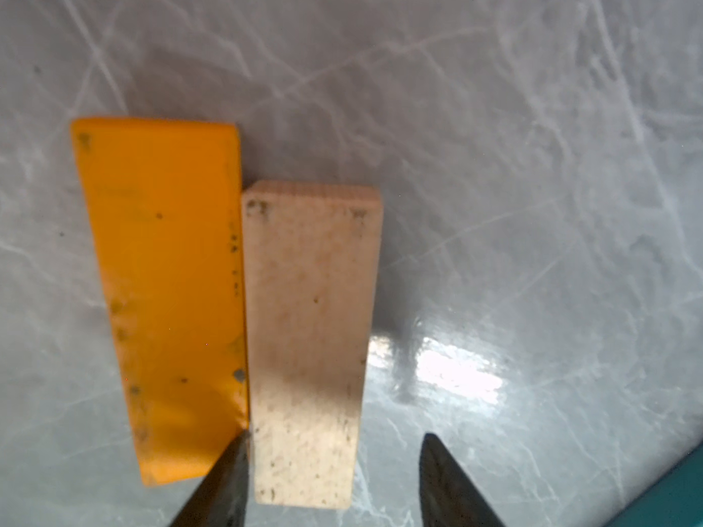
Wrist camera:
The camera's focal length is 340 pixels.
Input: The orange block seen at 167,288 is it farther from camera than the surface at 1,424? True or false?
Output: false
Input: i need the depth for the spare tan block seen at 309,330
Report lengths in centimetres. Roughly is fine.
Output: 8 cm
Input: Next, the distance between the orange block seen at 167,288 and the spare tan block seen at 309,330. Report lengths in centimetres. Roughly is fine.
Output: 3 cm
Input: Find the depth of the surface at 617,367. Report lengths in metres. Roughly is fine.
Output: 0.10 m
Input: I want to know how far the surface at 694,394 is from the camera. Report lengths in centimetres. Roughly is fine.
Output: 11 cm
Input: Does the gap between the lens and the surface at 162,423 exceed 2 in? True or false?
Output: true
